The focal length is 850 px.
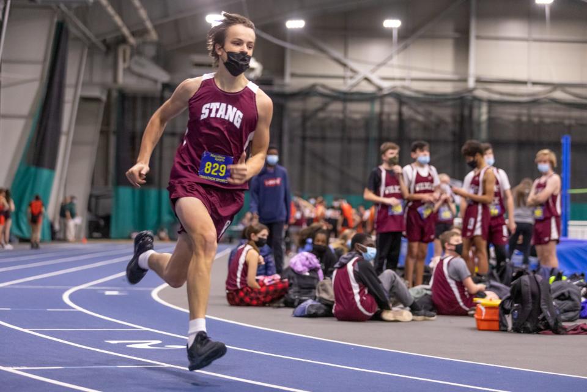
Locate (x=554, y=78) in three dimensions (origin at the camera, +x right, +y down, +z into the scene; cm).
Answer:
(1007, -453, 3278)

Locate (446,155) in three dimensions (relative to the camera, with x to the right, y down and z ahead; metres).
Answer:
(5.59, -1.48, 31.06)

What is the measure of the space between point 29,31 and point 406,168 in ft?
50.9

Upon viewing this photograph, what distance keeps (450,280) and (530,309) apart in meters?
1.44

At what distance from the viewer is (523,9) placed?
3322 cm

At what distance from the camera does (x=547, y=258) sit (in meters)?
10.1

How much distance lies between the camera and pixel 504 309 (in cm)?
743

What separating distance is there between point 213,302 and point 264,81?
23253mm

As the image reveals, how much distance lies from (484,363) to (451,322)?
2.67 metres

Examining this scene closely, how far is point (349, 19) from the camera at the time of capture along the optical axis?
33562 millimetres

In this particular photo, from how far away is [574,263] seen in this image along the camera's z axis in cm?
1143

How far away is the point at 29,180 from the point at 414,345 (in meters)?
20.6

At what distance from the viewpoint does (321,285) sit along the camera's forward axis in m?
8.52

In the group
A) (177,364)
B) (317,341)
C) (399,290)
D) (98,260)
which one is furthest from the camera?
(98,260)

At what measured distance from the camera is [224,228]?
16.4 ft

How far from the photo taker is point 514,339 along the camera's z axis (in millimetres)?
6828

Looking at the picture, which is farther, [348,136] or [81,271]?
[348,136]

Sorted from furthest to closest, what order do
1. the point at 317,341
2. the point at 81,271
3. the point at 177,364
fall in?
the point at 81,271 → the point at 317,341 → the point at 177,364

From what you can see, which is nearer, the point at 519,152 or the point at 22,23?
the point at 22,23

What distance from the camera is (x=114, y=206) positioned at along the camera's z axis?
31.8 meters

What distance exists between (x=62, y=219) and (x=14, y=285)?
62.1 ft

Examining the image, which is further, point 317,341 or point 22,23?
point 22,23

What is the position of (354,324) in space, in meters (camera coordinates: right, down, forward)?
(0.56, 1.16, 7.70)
